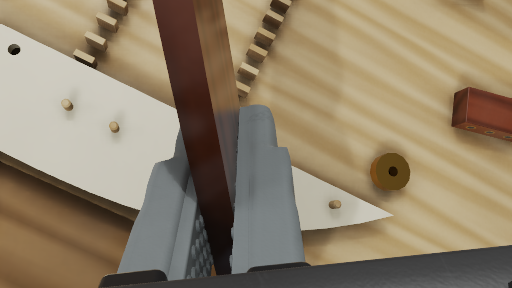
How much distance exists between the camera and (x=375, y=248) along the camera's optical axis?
289 mm

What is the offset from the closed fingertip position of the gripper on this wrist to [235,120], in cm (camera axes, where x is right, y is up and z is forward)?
(0.3, 0.4, -1.9)

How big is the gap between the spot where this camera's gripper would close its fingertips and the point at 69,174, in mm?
132

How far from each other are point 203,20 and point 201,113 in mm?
19

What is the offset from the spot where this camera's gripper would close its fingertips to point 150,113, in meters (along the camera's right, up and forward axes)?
(-0.053, 0.014, 0.106)

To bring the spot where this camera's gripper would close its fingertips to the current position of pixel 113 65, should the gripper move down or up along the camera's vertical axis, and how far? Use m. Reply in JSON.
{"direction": "up", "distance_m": 0.045}

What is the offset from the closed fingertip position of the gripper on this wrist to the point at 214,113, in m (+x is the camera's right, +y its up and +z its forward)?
(0.000, 0.003, -0.062)

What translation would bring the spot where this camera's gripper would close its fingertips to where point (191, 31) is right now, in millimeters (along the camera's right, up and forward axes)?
(-3, 18, -69)

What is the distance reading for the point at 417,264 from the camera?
0.063 meters

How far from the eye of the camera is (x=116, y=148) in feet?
0.824

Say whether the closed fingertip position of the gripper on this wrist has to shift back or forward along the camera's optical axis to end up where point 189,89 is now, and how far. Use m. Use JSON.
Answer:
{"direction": "back", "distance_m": 0.063}

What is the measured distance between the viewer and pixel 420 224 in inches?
11.75

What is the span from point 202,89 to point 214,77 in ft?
0.034

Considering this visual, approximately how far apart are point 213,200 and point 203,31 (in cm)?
3.8

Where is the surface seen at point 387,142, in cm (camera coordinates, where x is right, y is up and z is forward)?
(9.0, 0.1, 30.4)

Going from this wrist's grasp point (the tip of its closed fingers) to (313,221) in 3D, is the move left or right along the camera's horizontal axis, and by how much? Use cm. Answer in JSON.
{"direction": "right", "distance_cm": 4.3}

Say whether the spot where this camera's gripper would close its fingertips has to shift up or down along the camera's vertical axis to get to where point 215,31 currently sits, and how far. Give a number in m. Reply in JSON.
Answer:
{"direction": "up", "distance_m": 0.024}

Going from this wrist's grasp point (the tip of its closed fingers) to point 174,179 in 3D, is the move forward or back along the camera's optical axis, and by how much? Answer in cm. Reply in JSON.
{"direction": "back", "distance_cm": 4.0}

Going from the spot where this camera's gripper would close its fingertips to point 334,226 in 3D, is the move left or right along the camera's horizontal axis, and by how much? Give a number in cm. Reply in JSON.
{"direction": "right", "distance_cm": 5.7}

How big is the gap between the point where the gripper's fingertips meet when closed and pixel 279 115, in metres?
0.141
